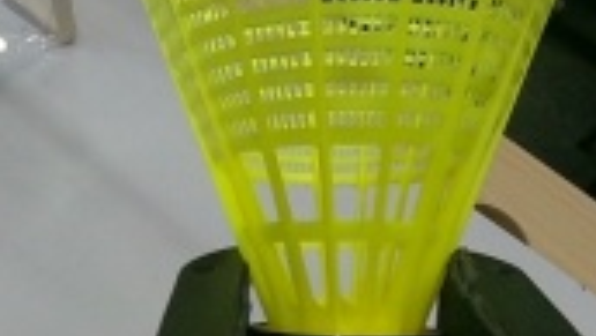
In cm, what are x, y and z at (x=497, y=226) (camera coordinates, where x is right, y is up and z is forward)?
(10.7, -3.2, 40.8)

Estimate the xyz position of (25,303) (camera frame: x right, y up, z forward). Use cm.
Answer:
(-11.4, -5.7, 30.9)

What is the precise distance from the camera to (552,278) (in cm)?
39.2

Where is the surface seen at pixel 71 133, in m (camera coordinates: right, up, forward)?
(-0.112, 0.016, 0.374)

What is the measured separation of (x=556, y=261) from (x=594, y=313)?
5.2 cm

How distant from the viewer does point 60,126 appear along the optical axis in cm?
37.5

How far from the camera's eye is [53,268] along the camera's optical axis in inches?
12.71

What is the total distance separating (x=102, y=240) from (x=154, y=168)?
0.167ft

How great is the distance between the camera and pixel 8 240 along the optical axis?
0.33 metres

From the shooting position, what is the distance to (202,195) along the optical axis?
1.215ft

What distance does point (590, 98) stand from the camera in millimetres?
1628

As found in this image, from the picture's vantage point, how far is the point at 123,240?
1.121ft

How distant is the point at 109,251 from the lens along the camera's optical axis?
33.6 cm

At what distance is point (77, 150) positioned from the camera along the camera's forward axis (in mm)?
368
